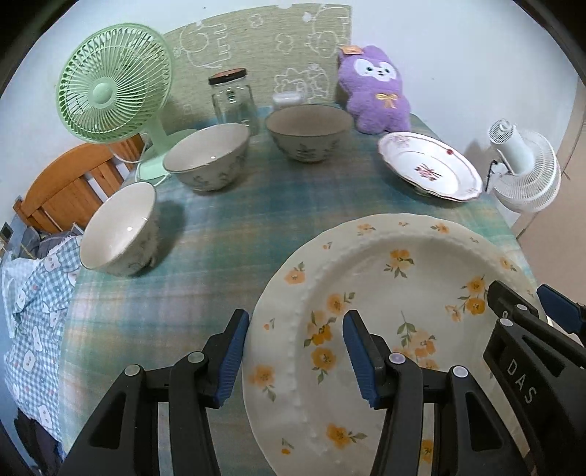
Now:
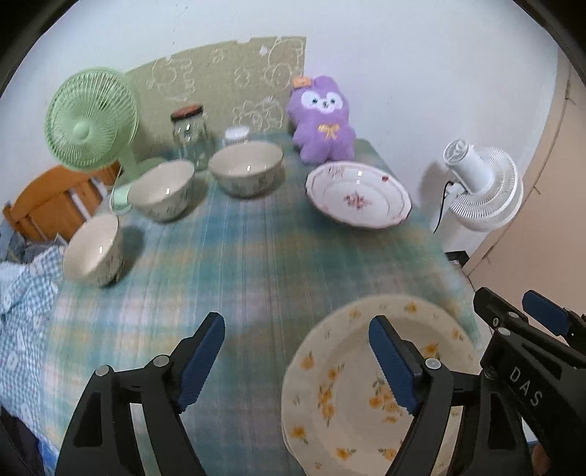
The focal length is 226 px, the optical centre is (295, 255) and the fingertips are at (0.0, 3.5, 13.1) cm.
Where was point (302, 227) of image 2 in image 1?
[382, 196]
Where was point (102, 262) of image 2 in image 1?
[133, 243]
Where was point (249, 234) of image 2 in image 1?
[323, 203]
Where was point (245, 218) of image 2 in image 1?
[314, 186]
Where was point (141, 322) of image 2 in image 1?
[191, 314]
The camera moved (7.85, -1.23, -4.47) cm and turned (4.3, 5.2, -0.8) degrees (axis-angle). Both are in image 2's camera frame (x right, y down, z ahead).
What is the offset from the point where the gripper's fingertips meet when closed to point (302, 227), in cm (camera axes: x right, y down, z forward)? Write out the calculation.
In image 1: (382, 196)
Lens distortion: too large to triangulate
Depth by eye ≈ 33.5 cm
Right of the camera ≈ 1.1 cm
Down from the camera ≈ -4.3 cm
Offset = (right, down, depth) - fingertips = (1.1, -4.3, 33.5) - (0.0, 3.5, 13.1) = (1.1, -7.8, 20.4) cm
Between the fingers? no
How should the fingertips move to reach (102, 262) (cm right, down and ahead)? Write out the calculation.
In image 1: (133, 243)
Lens distortion: too large to triangulate
Depth by eye ≈ 21.3 cm
Right of the camera ≈ -25.1 cm
Down from the camera ≈ 0.9 cm
Offset = (right, down, depth) - fingertips = (-25.1, 0.9, 21.3) - (0.0, 3.5, 13.1) = (-25.1, -2.6, 8.2) cm
Between the fingers? no
